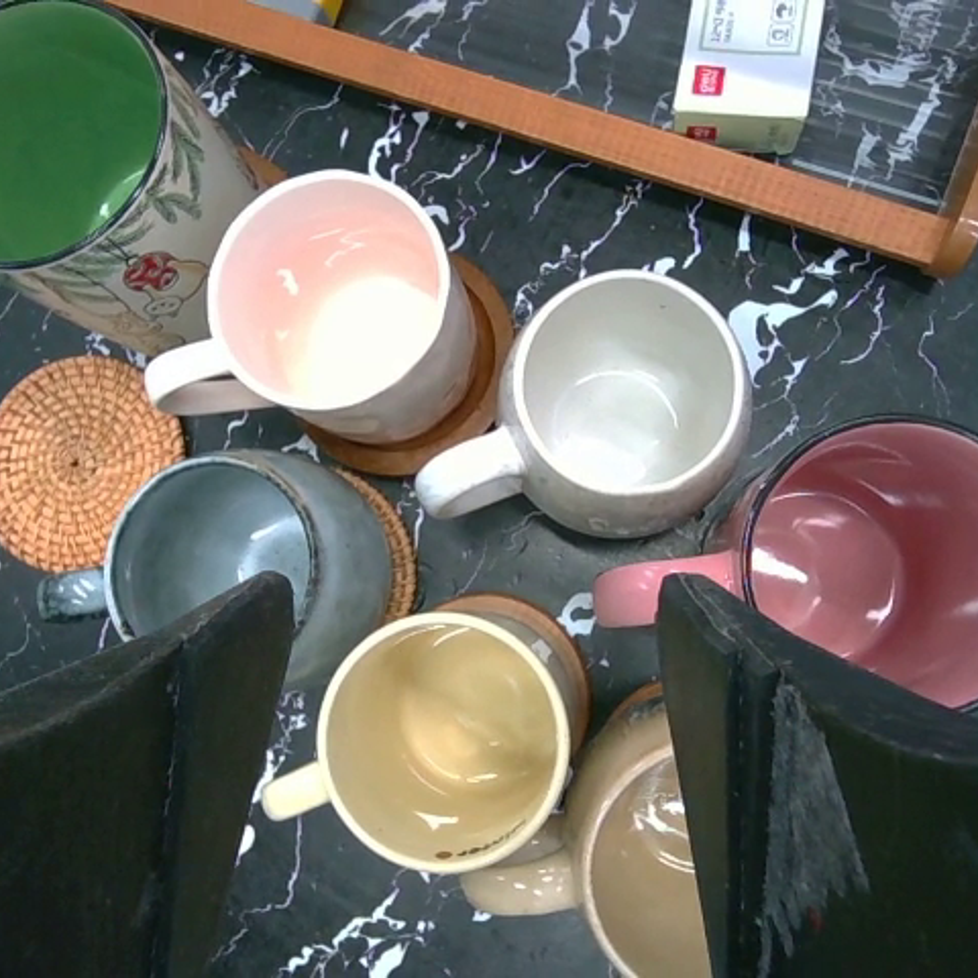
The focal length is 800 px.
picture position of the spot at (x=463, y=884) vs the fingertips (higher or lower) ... lower
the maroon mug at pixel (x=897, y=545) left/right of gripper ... right
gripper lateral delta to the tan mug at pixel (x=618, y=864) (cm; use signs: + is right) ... 4.6
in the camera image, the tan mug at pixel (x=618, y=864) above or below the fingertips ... below
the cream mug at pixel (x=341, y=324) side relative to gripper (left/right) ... left
